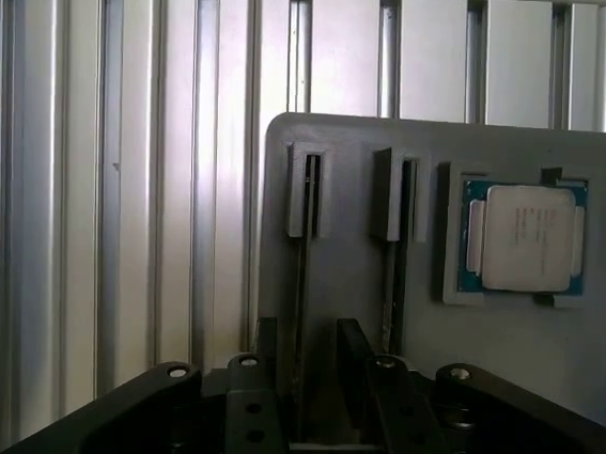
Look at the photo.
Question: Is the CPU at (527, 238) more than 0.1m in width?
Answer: Nope

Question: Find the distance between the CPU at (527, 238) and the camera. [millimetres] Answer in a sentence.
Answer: The camera sees the CPU at (527, 238) at a depth of 167mm.

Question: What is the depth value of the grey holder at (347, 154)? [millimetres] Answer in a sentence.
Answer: From the lens, the grey holder at (347, 154) is about 177mm away.

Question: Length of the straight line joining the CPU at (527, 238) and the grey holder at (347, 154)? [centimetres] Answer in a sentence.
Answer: The straight-line distance between the CPU at (527, 238) and the grey holder at (347, 154) is 7.9cm.

